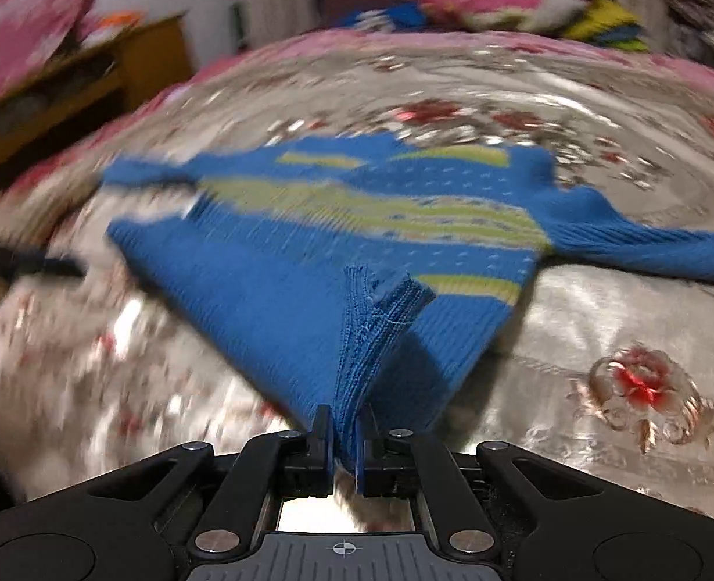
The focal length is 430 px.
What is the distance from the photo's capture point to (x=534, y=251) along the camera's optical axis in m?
0.304

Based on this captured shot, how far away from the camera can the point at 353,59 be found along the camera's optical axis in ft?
2.991

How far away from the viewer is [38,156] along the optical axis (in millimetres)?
1086

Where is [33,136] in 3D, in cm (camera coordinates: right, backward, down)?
(-101.9, -103.5, -50.5)

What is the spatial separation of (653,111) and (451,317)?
25.42 inches

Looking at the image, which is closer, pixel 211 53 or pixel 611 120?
pixel 611 120

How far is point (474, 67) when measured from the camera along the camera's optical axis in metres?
0.747

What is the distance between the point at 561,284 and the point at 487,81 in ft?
1.751

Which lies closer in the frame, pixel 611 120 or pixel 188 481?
pixel 188 481

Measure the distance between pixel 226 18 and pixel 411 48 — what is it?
190.4 centimetres

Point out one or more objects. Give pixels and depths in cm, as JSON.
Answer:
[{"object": "blue striped sweater", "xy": [345, 234], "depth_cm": 35.9}, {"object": "floral bedspread", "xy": [635, 315], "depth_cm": 26.4}]

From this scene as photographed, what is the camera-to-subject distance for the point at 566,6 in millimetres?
1315

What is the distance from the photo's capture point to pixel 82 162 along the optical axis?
0.730 meters

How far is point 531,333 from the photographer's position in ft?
0.886

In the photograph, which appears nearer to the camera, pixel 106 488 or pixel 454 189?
pixel 106 488

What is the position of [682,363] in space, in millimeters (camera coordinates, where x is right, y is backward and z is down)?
(220, -230, 46)

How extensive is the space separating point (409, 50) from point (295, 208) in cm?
73.8

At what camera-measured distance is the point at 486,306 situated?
0.864 ft
